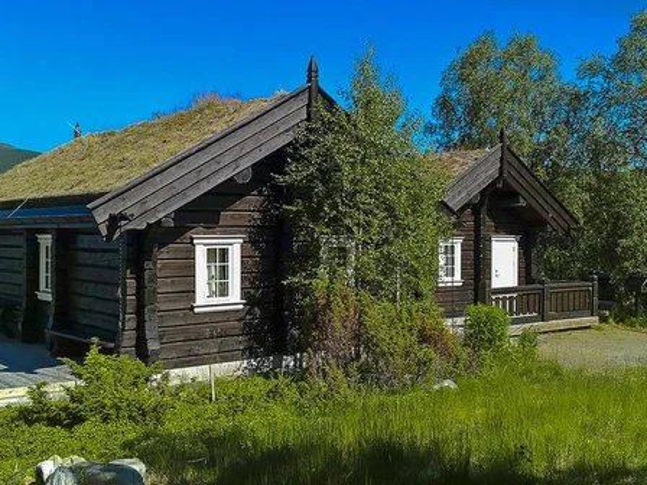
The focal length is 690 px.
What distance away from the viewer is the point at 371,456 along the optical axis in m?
6.29

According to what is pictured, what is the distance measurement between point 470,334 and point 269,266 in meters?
3.82

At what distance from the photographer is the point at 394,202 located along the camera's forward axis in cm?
1131

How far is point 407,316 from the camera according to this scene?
10.4 meters

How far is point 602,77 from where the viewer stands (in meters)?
26.7

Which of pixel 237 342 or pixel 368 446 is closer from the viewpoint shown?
pixel 368 446

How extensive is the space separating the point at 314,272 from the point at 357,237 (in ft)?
3.02

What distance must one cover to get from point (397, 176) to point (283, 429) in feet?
17.8

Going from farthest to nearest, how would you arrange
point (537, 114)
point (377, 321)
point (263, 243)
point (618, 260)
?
point (537, 114)
point (618, 260)
point (263, 243)
point (377, 321)

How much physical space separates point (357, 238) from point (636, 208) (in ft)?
42.0

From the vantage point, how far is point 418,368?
32.7 feet

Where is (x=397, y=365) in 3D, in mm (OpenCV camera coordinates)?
(1039, 1727, 9658)

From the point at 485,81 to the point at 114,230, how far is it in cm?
2418

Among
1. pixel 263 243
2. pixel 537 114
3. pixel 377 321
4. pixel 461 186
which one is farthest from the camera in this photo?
pixel 537 114

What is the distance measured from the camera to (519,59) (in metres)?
31.6

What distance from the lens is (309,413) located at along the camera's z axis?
8249 millimetres

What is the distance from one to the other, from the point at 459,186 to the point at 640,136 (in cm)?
1259

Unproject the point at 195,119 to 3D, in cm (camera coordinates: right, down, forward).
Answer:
(-240, -232, 1292)

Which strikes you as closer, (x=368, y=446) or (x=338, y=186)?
(x=368, y=446)

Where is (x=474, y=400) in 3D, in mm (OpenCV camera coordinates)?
(1905, 1996, 8727)

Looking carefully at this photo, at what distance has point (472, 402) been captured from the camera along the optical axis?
28.4 feet

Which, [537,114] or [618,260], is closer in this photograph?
[618,260]

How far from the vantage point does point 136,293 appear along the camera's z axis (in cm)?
1044
